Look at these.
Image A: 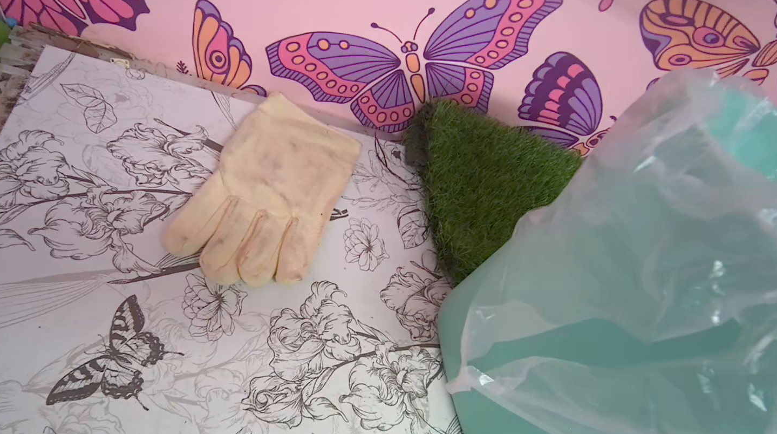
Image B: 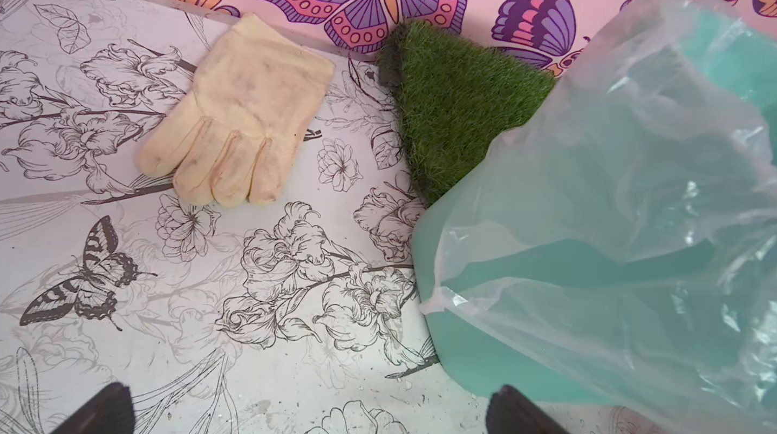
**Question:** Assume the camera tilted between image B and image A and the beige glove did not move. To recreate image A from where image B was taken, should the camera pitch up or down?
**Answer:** up

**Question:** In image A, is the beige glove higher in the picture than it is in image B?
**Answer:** no

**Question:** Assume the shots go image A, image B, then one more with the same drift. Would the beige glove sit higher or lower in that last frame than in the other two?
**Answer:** higher

